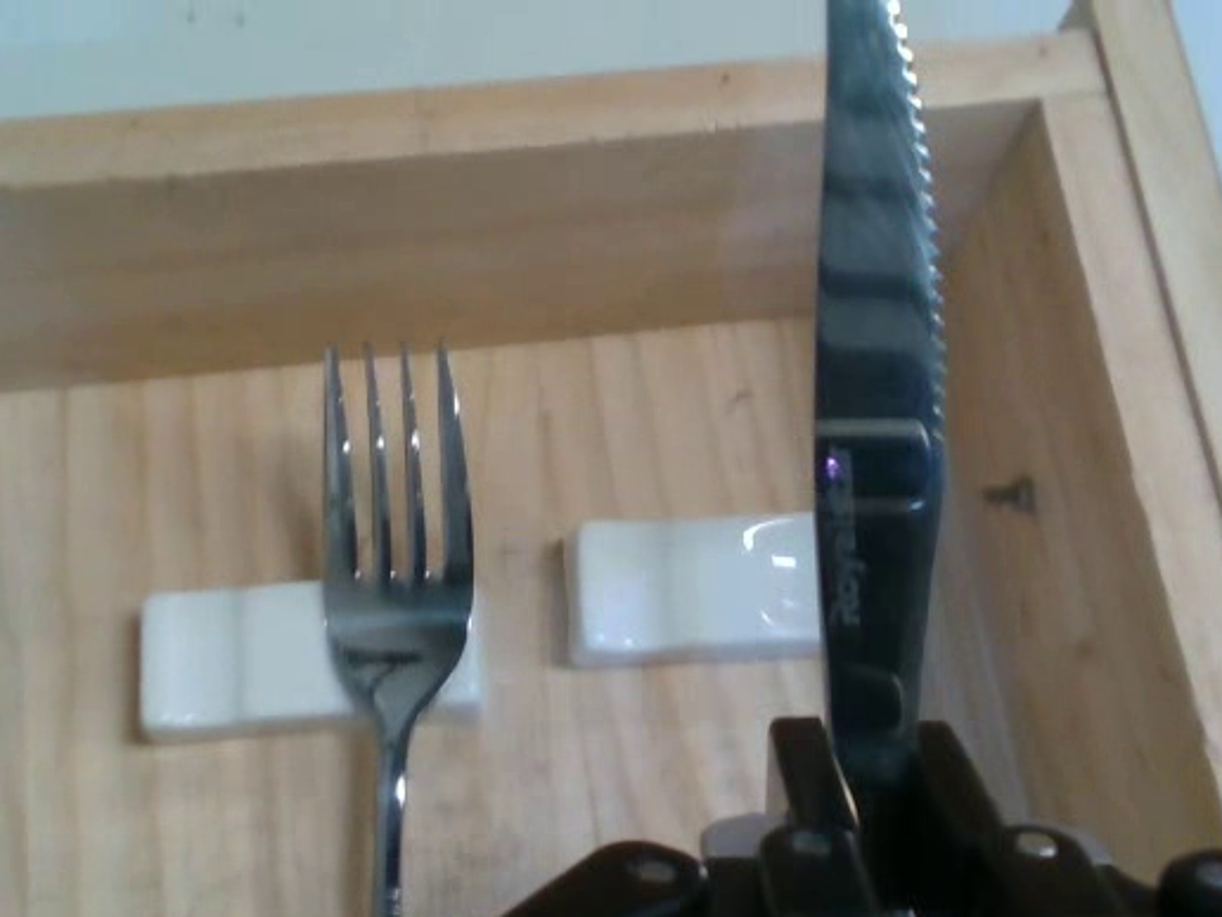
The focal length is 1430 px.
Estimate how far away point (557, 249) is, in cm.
31.3
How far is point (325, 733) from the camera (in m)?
0.33
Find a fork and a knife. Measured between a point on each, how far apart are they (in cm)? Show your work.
Fork: at (396, 629), depth ≈ 31.1 cm
Knife: at (879, 349), depth ≈ 16.3 cm
Gap across the image ≈ 8.5 cm
Depth gap = 31.1 − 16.3 = 14.8 cm
Straight-line distance = √(gap across the image² + depth gap²) = √(8.5² + 14.8²) = 17.1 cm
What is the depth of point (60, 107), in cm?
39.7
